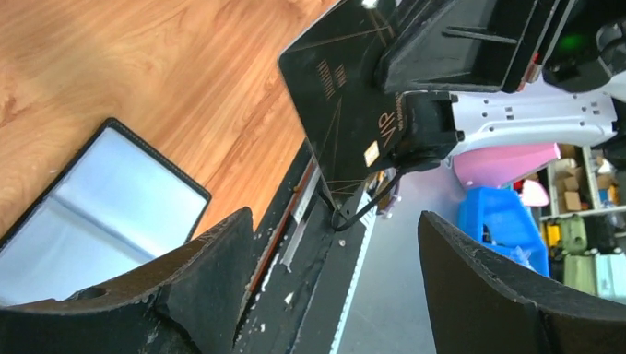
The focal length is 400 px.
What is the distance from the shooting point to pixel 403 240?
609mm

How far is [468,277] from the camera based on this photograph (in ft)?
0.30

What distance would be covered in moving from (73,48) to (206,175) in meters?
0.14

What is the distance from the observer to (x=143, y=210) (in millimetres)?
305

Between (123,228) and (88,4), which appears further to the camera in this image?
(88,4)

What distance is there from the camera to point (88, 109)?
0.30 m

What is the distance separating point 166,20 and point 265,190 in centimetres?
18.4

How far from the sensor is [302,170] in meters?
0.47

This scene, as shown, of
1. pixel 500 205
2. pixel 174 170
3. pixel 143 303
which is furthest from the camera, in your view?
pixel 500 205

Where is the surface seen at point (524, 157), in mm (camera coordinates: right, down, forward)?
(430, -40, 782)

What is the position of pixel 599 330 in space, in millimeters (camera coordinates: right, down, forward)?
(35, 19, 46)

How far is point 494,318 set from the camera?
7.6 cm

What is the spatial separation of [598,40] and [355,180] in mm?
221

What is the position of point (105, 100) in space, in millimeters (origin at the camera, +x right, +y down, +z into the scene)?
(-157, -59, 312)

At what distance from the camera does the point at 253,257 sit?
1.282ft

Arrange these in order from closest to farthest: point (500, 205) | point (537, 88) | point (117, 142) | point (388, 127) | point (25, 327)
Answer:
point (25, 327) → point (388, 127) → point (117, 142) → point (537, 88) → point (500, 205)

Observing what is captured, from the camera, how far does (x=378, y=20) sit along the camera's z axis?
0.13 m

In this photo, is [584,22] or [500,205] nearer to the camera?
[584,22]

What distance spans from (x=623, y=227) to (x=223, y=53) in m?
4.94

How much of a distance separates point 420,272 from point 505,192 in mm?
283

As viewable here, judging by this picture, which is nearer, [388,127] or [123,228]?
[388,127]

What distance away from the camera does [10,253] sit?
0.24 metres

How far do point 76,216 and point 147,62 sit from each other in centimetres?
14.6
